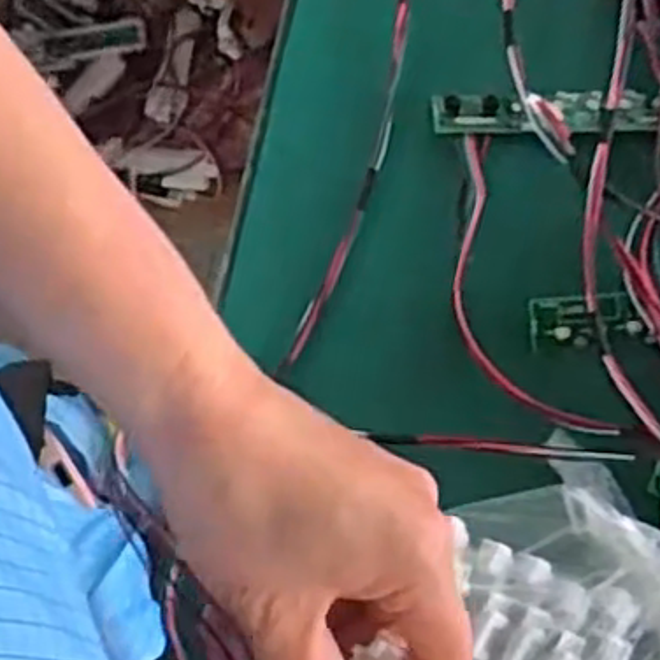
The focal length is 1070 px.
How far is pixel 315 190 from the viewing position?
50.3 cm

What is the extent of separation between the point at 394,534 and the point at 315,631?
3.5 cm

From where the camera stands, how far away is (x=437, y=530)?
296 millimetres

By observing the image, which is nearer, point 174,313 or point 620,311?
point 174,313

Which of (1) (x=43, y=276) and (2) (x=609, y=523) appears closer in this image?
(1) (x=43, y=276)

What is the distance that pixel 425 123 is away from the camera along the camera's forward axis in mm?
511

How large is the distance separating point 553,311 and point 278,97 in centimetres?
16.4

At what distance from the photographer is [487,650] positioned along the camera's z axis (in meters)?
0.40

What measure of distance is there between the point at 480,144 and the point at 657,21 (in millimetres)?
104

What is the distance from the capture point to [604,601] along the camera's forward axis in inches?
15.83

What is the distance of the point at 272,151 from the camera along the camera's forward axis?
1.683ft

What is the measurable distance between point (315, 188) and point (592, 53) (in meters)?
0.15

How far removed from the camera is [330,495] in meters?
0.29

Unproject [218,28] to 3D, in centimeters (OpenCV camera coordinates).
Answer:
(-12.5, -33.6, 122.8)

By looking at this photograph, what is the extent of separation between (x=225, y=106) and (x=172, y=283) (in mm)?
1039

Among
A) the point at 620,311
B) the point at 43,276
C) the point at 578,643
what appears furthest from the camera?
the point at 620,311

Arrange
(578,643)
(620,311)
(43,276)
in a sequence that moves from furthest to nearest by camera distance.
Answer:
(620,311) > (578,643) > (43,276)

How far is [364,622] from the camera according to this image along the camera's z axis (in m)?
0.33

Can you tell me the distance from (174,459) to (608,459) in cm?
21.3

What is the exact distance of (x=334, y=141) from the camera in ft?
1.66

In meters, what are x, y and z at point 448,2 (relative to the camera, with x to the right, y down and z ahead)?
(0.057, -0.156, 0.527)

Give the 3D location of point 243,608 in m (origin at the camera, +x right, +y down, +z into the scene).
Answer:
(-0.024, 0.076, 0.290)
